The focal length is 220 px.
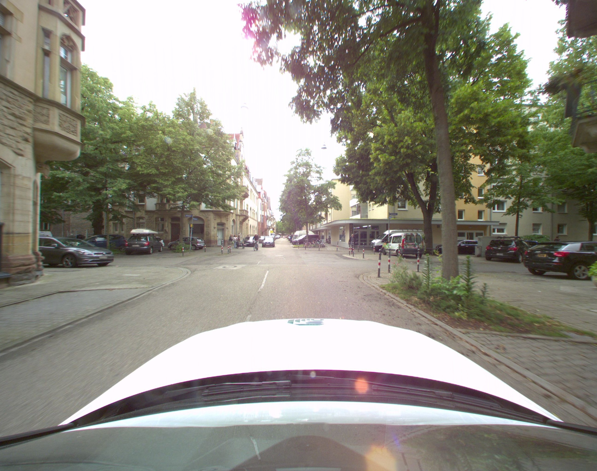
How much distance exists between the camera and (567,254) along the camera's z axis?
850cm

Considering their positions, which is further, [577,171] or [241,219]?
[241,219]

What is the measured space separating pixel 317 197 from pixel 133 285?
81.1ft

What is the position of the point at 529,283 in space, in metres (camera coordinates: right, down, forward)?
(7.23, 1.56, 7.13)

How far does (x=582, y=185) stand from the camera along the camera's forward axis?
17.2 meters

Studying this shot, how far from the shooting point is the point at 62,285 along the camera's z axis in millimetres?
6239

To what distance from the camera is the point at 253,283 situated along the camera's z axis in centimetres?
689

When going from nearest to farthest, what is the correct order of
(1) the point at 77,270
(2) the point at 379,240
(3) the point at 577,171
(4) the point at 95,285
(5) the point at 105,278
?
(4) the point at 95,285 < (5) the point at 105,278 < (1) the point at 77,270 < (3) the point at 577,171 < (2) the point at 379,240

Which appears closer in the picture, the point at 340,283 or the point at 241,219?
the point at 340,283

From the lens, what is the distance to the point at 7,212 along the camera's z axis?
599 centimetres

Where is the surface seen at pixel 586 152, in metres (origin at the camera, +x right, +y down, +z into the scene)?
(8.38, -2.38, 6.60)

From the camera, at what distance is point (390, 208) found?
26.2 metres

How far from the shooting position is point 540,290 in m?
5.95

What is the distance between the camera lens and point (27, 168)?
250 inches

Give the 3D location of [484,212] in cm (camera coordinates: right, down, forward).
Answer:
(2216, -258, 2723)

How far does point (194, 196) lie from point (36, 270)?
14067 mm

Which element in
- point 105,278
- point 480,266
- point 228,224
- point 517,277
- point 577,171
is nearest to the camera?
point 105,278

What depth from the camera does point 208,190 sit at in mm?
22160

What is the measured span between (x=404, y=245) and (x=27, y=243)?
17.2 metres

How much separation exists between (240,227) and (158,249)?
16.6 meters

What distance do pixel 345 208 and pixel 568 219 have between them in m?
29.1

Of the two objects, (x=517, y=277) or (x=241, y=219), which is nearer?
(x=517, y=277)

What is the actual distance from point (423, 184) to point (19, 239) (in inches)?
1023
